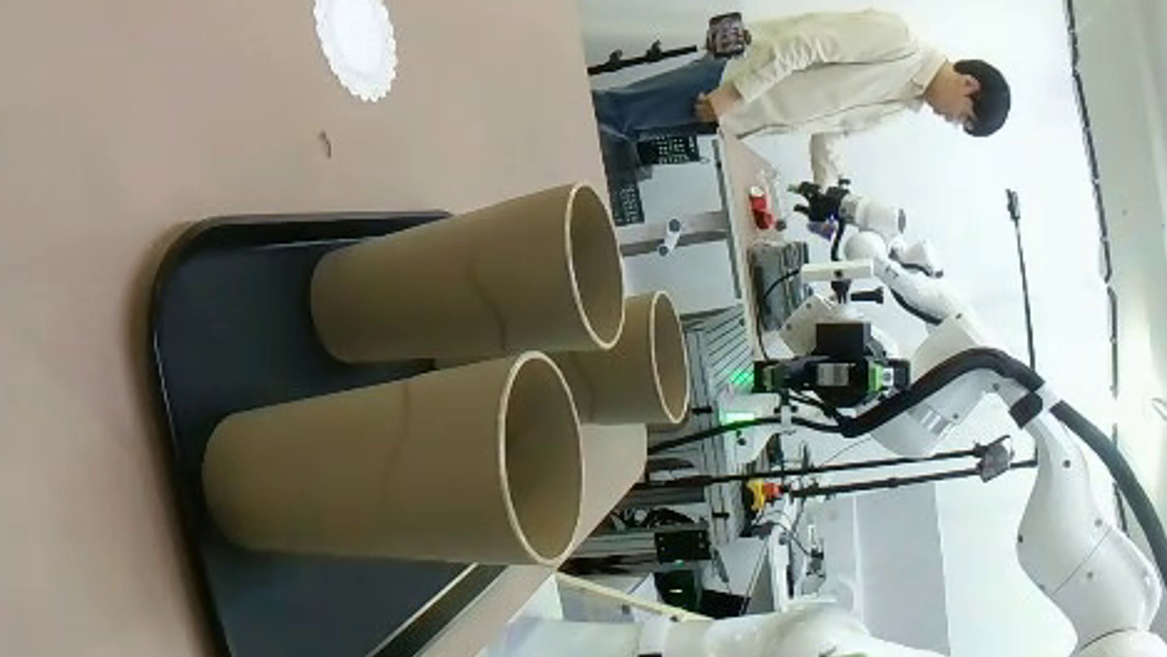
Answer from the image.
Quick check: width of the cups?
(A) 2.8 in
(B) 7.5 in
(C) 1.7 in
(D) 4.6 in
(A) 2.8 in

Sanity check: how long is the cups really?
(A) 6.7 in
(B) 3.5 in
(A) 6.7 in

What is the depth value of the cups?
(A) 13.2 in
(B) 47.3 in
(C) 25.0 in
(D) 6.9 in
(A) 13.2 in

